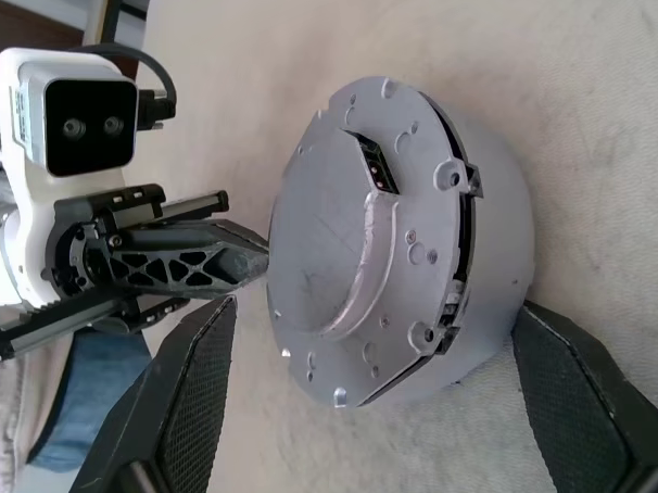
> What's the range from the camera to the surface at (340, 144)?
4.2 inches
> Tell which is farther away: the surface at (365, 470) or the surface at (592, 146).
the surface at (365, 470)
> The surface at (43, 328) closer than the surface at (480, 437)? (Y/N)
N
> Please give distance of the surface at (592, 146) from the surface at (410, 182).
1.8 inches
> If you measured straight from the surface at (340, 144) to the surface at (642, 115) with a ruler, what would you get?
2.6 inches
